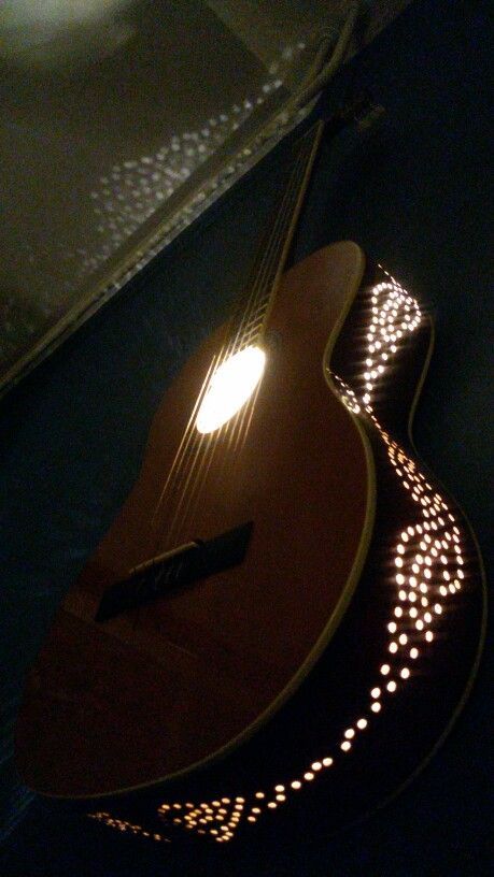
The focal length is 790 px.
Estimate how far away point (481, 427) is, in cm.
79.1
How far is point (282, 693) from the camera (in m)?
0.548
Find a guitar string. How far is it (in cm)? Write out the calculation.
Position in the image: (227, 351)
Opposite edges: (169, 538), (311, 129)
Apparent size = sqrt((311 - 169)**2 + (538 - 129)**2) = 433 px
True size ~ 55.4 cm
Distance from the camera = focal length * true size / apparent size = 790 * 55.4 / 433 = 101.1 cm
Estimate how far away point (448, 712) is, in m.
0.618
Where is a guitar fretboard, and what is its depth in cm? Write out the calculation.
Position in the image: (273, 246)
Opposite edges: (235, 351), (319, 121)
Apparent size = sqrt((319 - 235)**2 + (351 - 121)**2) = 245 px
True size ~ 33.5 cm
Distance from the camera = focal length * true size / apparent size = 790 * 33.5 / 245 = 108.0 cm
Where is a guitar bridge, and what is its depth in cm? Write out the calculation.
Position in the image: (174, 571)
Opposite edges: (96, 613), (251, 533)
Apparent size = sqrt((251 - 96)**2 + (613 - 533)**2) = 174 px
True size ~ 15.4 cm
Distance from the camera = focal length * true size / apparent size = 790 * 15.4 / 174 = 69.9 cm
